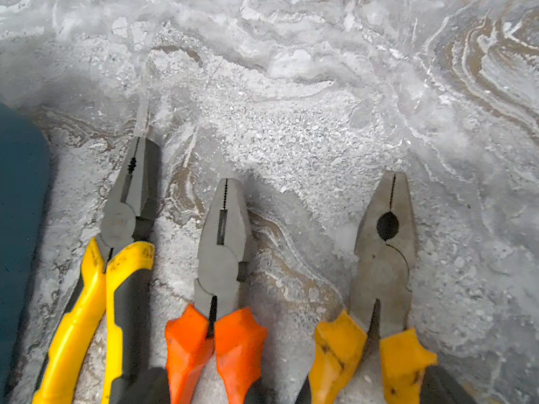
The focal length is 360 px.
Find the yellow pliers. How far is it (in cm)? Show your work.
Location: (111, 290)
Endpoints: (61, 318), (147, 351)
Size in pixels = √((147 − 61)² + (351 − 318)²) = 92 px
Real size ≈ 4.5 cm
Distance = focal length × real size / size in pixels = 360 × 4.5 / 92 = 17.6 cm
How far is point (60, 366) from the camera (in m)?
0.171
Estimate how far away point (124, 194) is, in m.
0.185
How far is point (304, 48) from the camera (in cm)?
19.7
